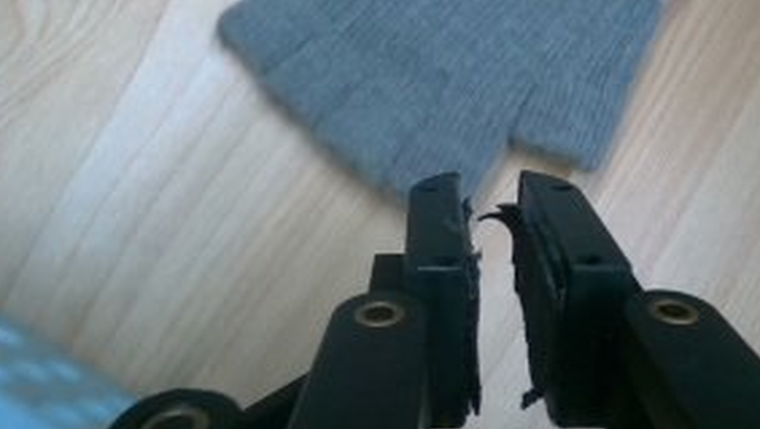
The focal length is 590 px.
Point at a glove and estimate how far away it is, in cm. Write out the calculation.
Location: (446, 33)
Edges: (235, 53), (642, 53)
Size in pixels = 642 - 235 = 407 px
Real size: about 12.6 cm
Distance from the camera = focal length * real size / size in pixels = 590 * 12.6 / 407 = 18.3 cm
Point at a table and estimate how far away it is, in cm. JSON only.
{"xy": [79, 182], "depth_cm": 15.7}
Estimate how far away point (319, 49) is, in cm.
17.1
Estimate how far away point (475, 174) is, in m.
0.17
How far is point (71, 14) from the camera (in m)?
0.17
